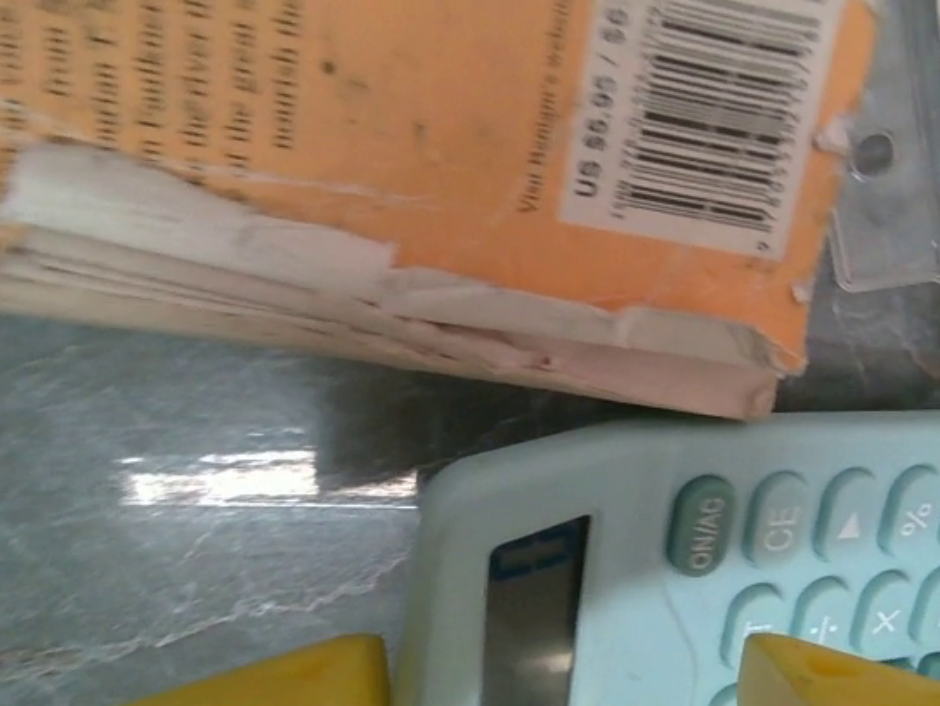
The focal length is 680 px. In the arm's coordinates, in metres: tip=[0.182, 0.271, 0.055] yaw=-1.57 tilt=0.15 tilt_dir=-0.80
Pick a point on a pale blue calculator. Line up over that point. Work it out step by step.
Pale blue calculator: pixel (607, 522)
Where the gripper would land: (557, 624)
Error right in the picture ≈ 0.008 m
Error up in the picture ≈ 0.014 m
Picture right, in the arm's axes = (cos(yaw), sin(yaw)) = (cos(-1.57), sin(-1.57)) = (0.001, -1.000)
Picture up, in the arm's axes = (-sin(yaw), cos(yaw)) = (1.000, 0.001)
Move = error right × picture right + error up × picture up = 0.008 × (0.001, -1.000) + 0.014 × (1.000, 0.001) = (0.014, -0.008) m
New position = tip + move = (0.182, 0.271) + (0.014, -0.008) = (0.196, 0.263) m
Length of the move = √(0.014² + (-0.008)²) = 0.016 m
Lined up to begin with (within 0.02 m)? 0.016 < 0.02, so yes
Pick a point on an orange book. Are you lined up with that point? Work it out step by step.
Orange book: pixel (436, 104)
Where the gripper would land: (557, 624)
Error right in the picture ≈ -0.013 m
Error up in the picture ≈ 0.071 m
Picture right, in the arm's axes = (cos(yaw), sin(yaw)) = (cos(-1.57), sin(-1.57)) = (0.001, -1.000)
Picture up, in the arm's axes = (-sin(yaw), cos(yaw)) = (1.000, 0.001)
Move = error right × picture right + error up × picture up = -0.013 × (0.001, -1.000) + 0.071 × (1.000, 0.001) = (0.071, 0.013) m
New position = tip + move = (0.182, 0.271) + (0.071, 0.013) = (0.253, 0.284) m
Length of the move = √(0.071² + 0.013²) = 0.072 m
Lined up (within 0.02 m)? 0.072 ≥ 0.02, so no
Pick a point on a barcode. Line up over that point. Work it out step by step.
Barcode: pixel (737, 78)
Where the gripper would land: (557, 624)
Error right in the picture ≈ 0.025 m
Error up in the picture ≈ 0.075 m
Picture right, in the arm's axes = (cos(yaw), sin(yaw)) = (cos(-1.57), sin(-1.57)) = (0.001, -1.000)
Picture up, in the arm's axes = (-sin(yaw), cos(yaw)) = (1.000, 0.001)
Move = error right × picture right + error up × picture up = 0.025 × (0.001, -1.000) + 0.075 × (1.000, 0.001) = (0.075, -0.025) m
New position = tip + move = (0.182, 0.271) + (0.075, -0.025) = (0.257, 0.246) m
Length of the move = √(0.075² + (-0.025)²) = 0.079 m
Lined up to begin with (within 0.02 m)? 0.079 ≥ 0.02, so no
